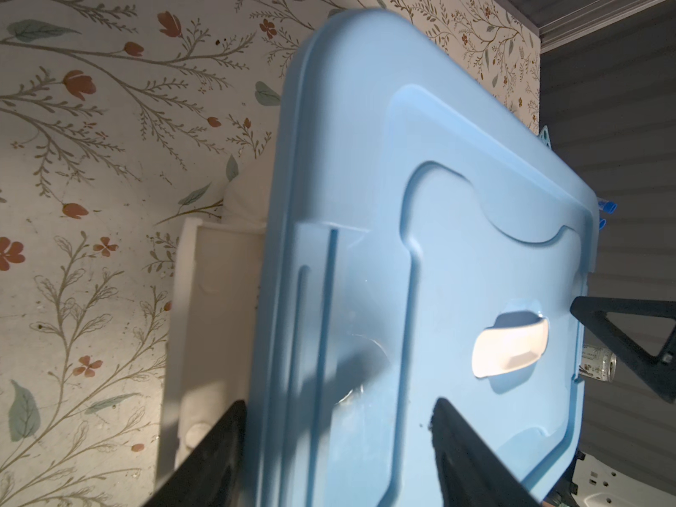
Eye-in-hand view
Quick one: depth of the spot at <295, 170> in inches? Round it. Around 3 inches
Of the spot at <375, 383> and the spot at <488, 219>, which lies nearer to the camera? The spot at <375, 383>
Judge whether the spot at <661, 130> lies more than 38 inches away from the camera. No
Compute the depth of the spot at <310, 235> in camera coordinates. Report lengths in inches. Round it. Around 3 inches
